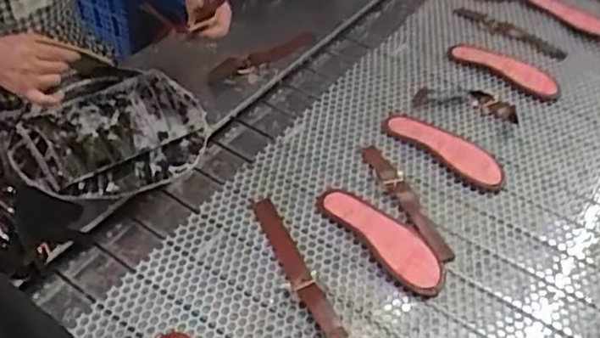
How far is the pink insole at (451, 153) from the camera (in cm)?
103.9
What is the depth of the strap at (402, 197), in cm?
96.4
